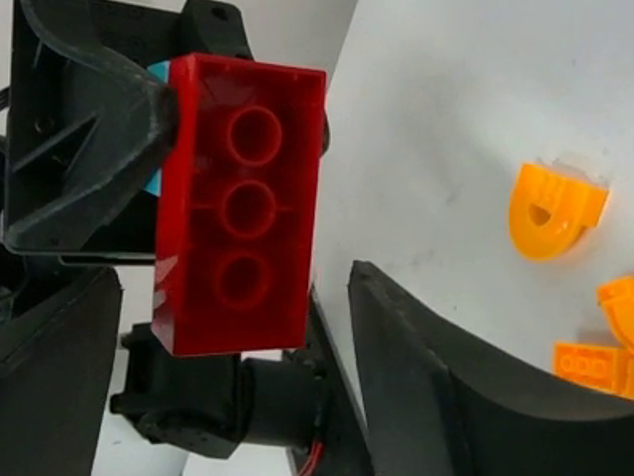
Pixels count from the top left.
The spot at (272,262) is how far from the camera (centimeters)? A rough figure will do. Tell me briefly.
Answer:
The spot at (272,262) has a depth from the camera of 14 centimeters.
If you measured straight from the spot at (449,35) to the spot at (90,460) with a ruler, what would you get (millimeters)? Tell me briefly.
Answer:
The distance separating the spot at (449,35) and the spot at (90,460) is roughly 360 millimeters.
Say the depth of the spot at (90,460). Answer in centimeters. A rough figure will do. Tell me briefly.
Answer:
In camera coordinates, the spot at (90,460) has a depth of 12 centimeters.
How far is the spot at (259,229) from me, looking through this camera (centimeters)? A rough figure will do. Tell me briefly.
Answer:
The spot at (259,229) lies at roughly 14 centimeters from the camera.
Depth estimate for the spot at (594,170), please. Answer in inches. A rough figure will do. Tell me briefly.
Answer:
Relative to the camera, the spot at (594,170) sits at a depth of 11 inches.
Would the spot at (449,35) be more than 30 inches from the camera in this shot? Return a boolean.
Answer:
false
